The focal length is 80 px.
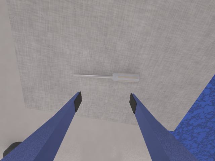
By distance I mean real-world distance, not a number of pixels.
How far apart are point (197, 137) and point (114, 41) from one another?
1943mm

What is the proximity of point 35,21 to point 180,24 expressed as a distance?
23.8 centimetres

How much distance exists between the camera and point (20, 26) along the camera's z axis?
0.458ft

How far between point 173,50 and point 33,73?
0.275 metres

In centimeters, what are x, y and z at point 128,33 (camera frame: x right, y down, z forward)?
(3.6, -8.1, 14.4)

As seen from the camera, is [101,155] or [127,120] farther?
[101,155]

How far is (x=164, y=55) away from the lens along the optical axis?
0.158 meters

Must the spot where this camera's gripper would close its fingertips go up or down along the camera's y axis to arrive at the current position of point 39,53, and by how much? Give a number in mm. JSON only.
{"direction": "up", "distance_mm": 74}

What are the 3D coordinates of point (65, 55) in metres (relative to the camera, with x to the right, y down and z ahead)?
(-0.079, -0.047, 0.157)

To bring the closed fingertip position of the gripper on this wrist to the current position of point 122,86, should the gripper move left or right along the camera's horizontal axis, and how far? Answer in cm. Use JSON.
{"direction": "right", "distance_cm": 3.5}

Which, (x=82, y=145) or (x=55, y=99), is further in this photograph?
(x=82, y=145)

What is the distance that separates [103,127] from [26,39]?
25.2 centimetres

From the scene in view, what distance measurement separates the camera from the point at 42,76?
0.565 ft

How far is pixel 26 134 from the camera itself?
0.237 metres

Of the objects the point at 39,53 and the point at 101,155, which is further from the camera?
the point at 101,155

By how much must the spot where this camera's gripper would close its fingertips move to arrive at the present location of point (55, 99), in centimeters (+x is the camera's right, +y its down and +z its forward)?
(-11.9, 2.1, 7.5)

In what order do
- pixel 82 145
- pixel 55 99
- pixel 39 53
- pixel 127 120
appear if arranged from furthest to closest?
pixel 82 145 > pixel 127 120 > pixel 55 99 > pixel 39 53

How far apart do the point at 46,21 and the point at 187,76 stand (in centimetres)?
28.3

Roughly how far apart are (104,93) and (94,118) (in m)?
0.078

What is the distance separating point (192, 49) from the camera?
0.154 metres

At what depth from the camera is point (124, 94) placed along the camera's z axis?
0.189 meters

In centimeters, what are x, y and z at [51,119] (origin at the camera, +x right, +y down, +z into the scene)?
(-4.5, 3.1, 6.8)

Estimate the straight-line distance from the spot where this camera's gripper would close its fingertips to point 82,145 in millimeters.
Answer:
237

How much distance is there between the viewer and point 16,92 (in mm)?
187

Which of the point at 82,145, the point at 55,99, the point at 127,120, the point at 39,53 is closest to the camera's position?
the point at 39,53

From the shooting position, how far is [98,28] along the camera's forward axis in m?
0.141

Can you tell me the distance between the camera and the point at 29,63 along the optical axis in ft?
0.532
